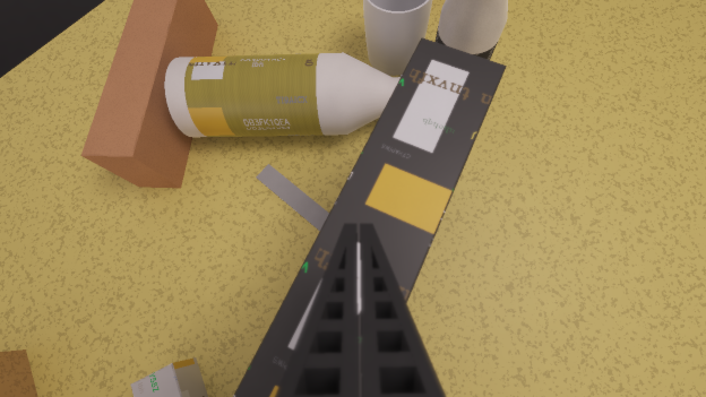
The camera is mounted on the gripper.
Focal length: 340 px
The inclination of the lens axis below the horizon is 70 degrees.
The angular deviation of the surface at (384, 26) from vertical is 1 degree.
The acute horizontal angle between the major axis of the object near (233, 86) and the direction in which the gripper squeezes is 1 degree.
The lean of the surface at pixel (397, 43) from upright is 2 degrees.
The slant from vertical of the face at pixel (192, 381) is 0 degrees.
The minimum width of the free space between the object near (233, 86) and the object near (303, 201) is 2.4 centimetres.
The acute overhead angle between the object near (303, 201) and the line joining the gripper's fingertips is 41 degrees.
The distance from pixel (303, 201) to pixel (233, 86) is 10.2 centimetres.
